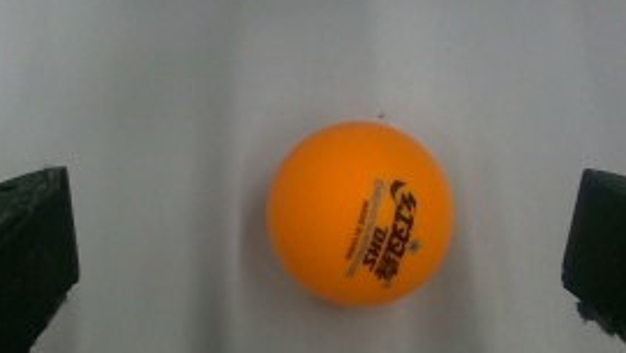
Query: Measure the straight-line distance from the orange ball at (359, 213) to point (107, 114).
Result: 8.7 cm
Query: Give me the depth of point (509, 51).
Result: 14.3 cm
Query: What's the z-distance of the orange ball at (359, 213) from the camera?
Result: 9.5 cm
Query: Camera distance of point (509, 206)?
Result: 13.4 cm
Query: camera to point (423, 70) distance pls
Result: 14.3 cm
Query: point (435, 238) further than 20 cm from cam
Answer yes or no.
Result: no
